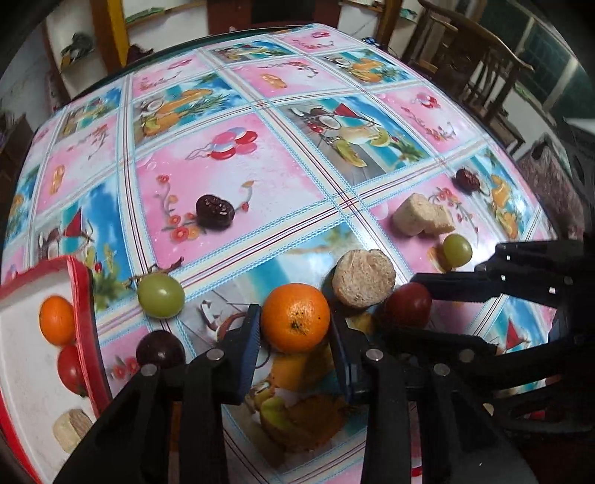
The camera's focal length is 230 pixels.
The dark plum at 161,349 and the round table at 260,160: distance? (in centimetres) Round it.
15
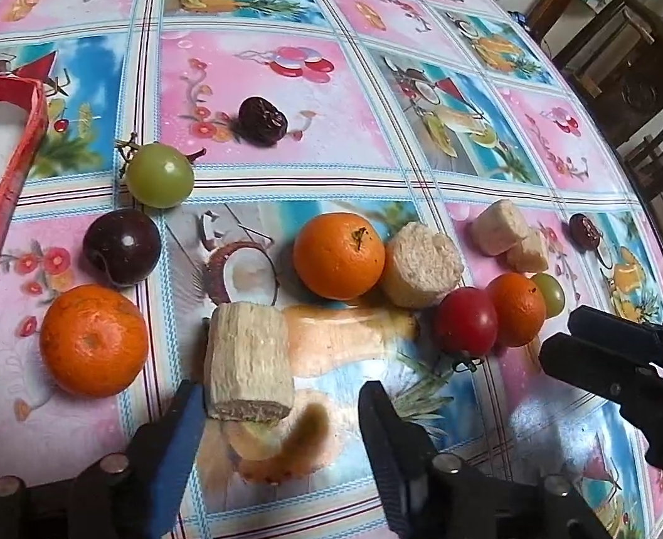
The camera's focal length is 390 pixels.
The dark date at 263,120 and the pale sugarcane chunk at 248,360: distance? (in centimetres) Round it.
12
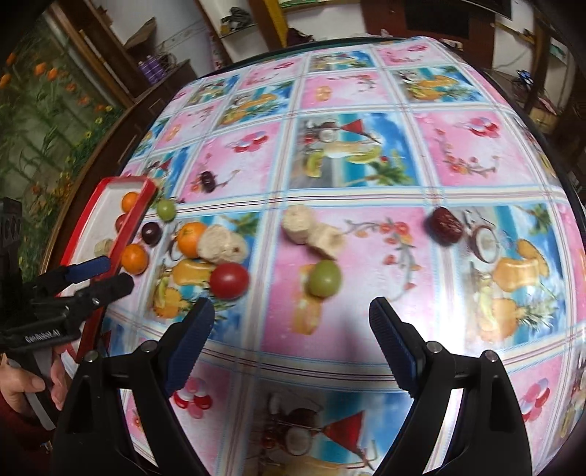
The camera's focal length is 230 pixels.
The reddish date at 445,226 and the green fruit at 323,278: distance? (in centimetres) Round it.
10
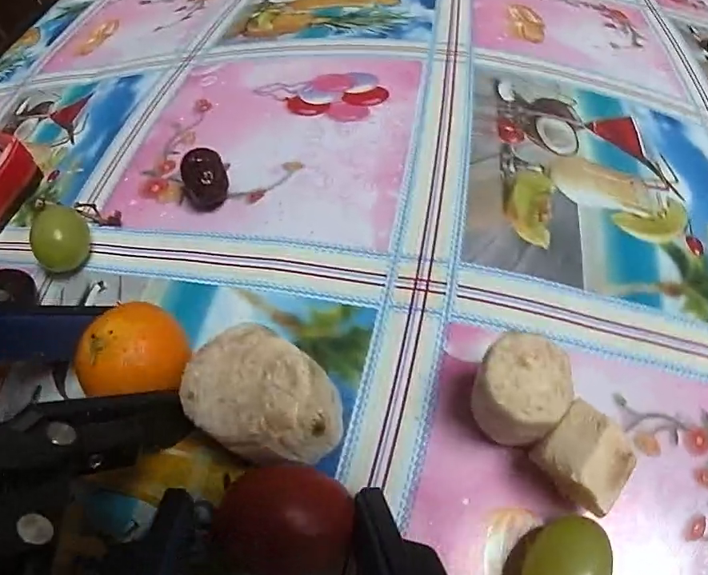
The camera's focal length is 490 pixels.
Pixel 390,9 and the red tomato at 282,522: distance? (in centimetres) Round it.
28
